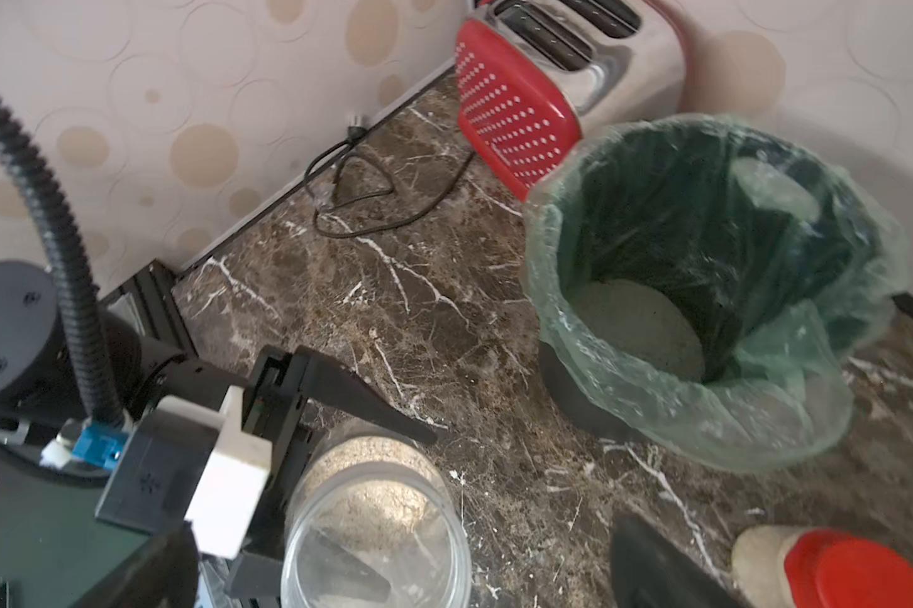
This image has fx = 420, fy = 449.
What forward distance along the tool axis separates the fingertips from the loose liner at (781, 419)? around 113 mm
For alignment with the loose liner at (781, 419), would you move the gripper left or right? right
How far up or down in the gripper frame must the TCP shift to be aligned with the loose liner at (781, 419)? 66 mm down
